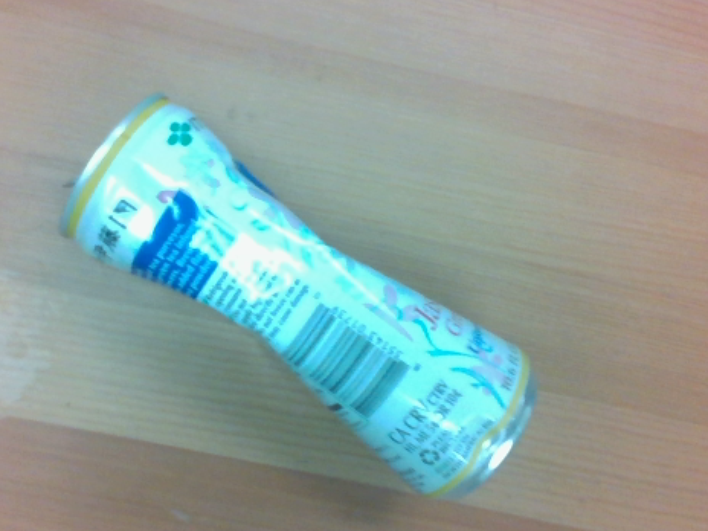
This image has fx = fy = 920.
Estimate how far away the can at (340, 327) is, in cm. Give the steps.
Physical span ≈ 14.6 cm
Edges: (97, 152), (510, 450)
Span in pixels = √((510 - 97)² + (450 - 152)²) = 509 px
Distance = focal length × physical span / span in pixels = 920 × 14.6 / 509 = 26.4 cm
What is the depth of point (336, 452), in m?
0.317
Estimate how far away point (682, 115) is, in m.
0.338
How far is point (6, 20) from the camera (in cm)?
31.0
